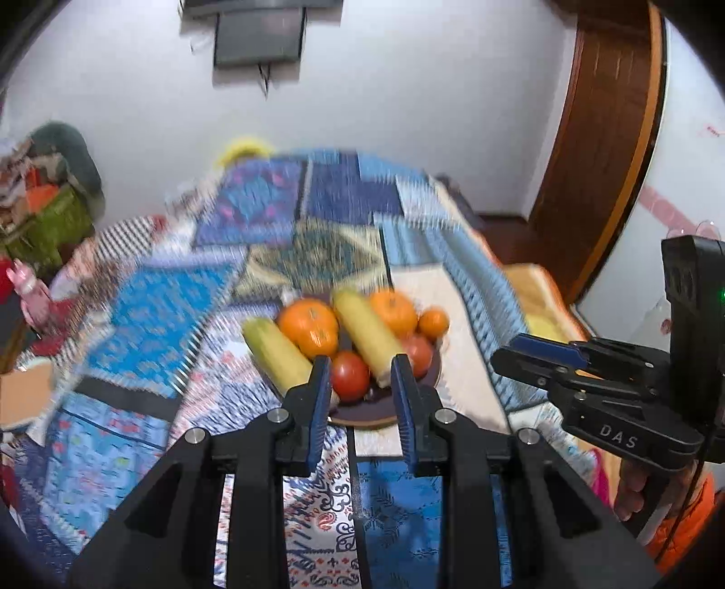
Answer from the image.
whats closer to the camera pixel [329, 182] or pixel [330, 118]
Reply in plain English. Of pixel [329, 182] and pixel [330, 118], the shallower in depth is pixel [329, 182].
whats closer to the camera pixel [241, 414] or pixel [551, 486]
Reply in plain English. Of pixel [241, 414] and pixel [551, 486], the shallower in depth is pixel [551, 486].
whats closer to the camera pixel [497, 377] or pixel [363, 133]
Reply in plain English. Of pixel [497, 377] and pixel [363, 133], the shallower in depth is pixel [497, 377].
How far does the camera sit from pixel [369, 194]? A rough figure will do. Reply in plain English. The photo places pixel [369, 194] at a depth of 58 cm.
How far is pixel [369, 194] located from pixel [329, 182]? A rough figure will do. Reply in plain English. Taking depth into account, pixel [369, 194] and pixel [329, 182] are 9 cm apart.
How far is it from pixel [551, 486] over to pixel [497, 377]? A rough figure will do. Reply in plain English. The direct distance between pixel [551, 486] and pixel [497, 377] works out to 28 cm.
